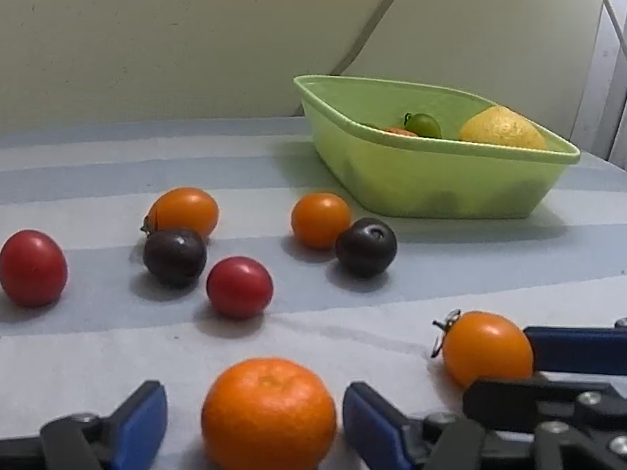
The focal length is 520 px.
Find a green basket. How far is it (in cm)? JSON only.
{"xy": [397, 175], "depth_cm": 28.0}
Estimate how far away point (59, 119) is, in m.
0.441
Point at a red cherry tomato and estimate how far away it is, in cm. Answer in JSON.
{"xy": [29, 263], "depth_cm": 19.3}
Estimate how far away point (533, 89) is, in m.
0.571
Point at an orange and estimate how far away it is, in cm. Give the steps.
Pixel: (267, 415)
Endpoints: (201, 423), (335, 418)
Apparent size = √((335 - 201)² + (423 - 418)²) = 134 px
True size ≈ 3.7 cm
Distance from the camera = focal length · true size / apparent size = 520 · 3.7 / 134 = 14.4 cm
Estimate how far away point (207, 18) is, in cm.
43.1
